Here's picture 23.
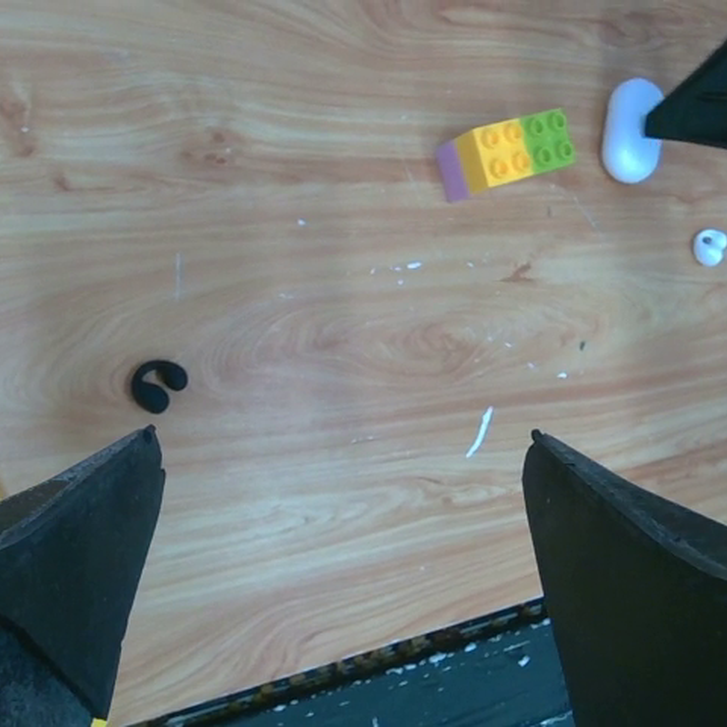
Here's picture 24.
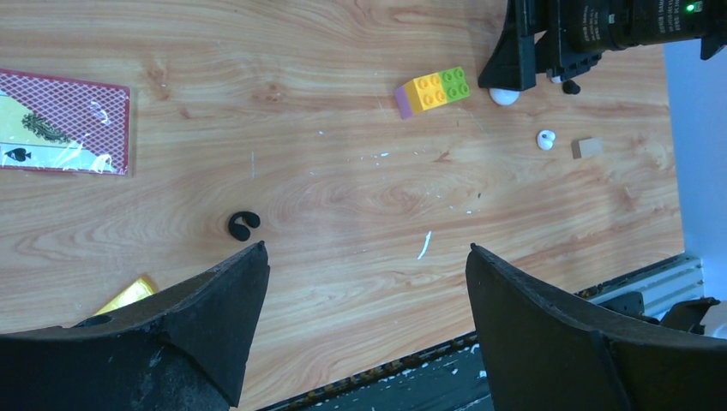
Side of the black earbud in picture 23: left.
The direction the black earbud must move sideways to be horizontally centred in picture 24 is right.
